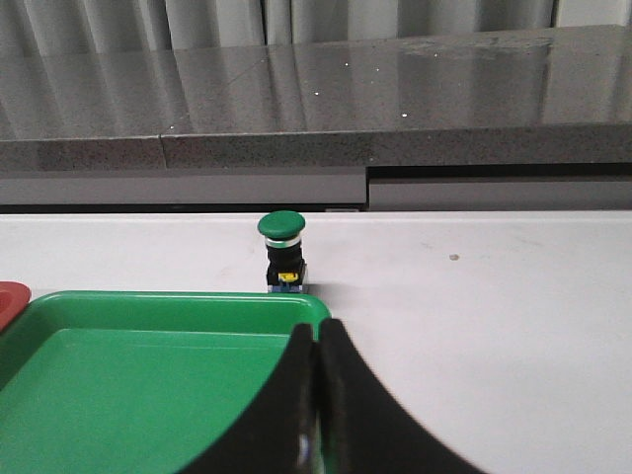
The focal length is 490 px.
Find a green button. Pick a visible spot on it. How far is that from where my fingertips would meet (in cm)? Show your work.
Where the fingertips would meet: at (325, 358), depth ~ 11.7 cm
Green button: at (281, 224), depth ~ 38.5 cm
Forward = object depth - fingertip depth = 38.5 - 11.7 = 26.8 cm
Right of the fingertips ~ -2.7 cm
Down from the fingertips ~ -3.3 cm
Total distance = sqrt(forward**2 + right**2 + down**2) = sqrt(26.8**2 + (-2.7)**2 + (-3.3)**2) = 27.1 cm
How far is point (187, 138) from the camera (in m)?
0.533
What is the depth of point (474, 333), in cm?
37.3
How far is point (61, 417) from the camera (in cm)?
32.7
